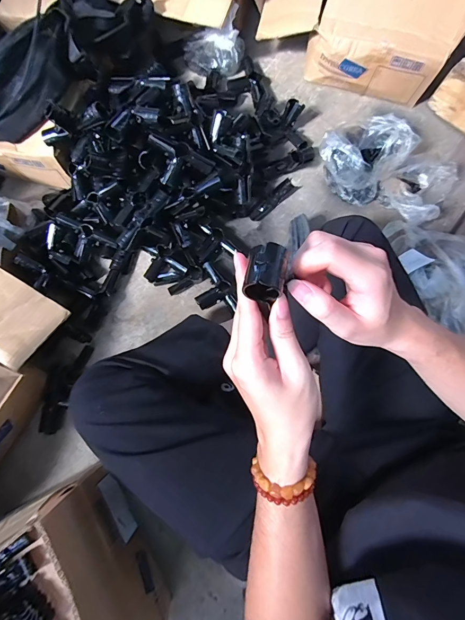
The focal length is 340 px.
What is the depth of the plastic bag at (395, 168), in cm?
72.2
